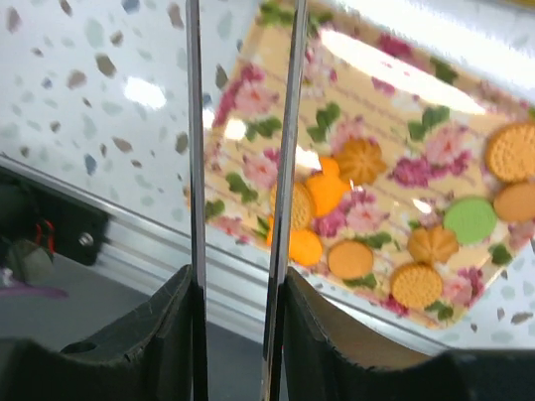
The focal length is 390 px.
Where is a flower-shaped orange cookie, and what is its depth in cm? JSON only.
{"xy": [359, 160], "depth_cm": 32.8}
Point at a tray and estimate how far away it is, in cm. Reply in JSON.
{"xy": [372, 87], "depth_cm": 32.3}
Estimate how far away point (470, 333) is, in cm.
40.3
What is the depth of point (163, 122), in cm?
36.9
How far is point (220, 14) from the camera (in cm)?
32.4
